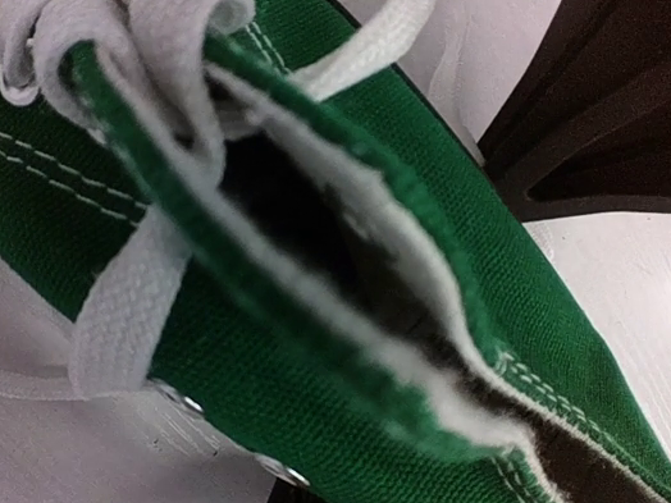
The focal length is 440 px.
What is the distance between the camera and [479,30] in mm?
122

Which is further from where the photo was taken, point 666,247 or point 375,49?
point 666,247

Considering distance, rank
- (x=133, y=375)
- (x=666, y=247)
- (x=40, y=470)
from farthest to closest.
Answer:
(x=666, y=247) → (x=40, y=470) → (x=133, y=375)

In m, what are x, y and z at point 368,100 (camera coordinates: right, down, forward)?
(0.005, -0.023, 0.064)

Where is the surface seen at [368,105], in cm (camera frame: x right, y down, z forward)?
(0.5, -2.2, 6.4)

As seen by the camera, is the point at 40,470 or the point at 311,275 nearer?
the point at 311,275

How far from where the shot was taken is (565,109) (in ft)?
0.23

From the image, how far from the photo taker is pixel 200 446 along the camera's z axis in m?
0.09

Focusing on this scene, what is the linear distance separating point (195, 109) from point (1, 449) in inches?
3.61

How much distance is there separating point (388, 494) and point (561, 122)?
7.3cm

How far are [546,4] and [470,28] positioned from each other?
0.05 metres

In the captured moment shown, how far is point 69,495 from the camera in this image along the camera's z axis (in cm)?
7.8

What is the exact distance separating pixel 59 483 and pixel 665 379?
0.702 ft

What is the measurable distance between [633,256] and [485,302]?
0.378ft

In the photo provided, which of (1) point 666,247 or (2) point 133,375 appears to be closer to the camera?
(2) point 133,375

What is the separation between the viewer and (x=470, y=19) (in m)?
0.12

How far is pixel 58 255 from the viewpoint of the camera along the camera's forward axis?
0.172ft

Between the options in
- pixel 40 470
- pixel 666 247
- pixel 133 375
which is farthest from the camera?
pixel 666 247

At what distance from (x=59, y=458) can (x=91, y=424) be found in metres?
0.01

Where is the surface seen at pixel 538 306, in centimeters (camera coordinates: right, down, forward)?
(3.6, 0.9, 7.0)

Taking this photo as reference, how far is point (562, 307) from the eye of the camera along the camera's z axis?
0.07 metres

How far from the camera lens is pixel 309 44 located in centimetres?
6.5

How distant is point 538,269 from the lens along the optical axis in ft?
0.24
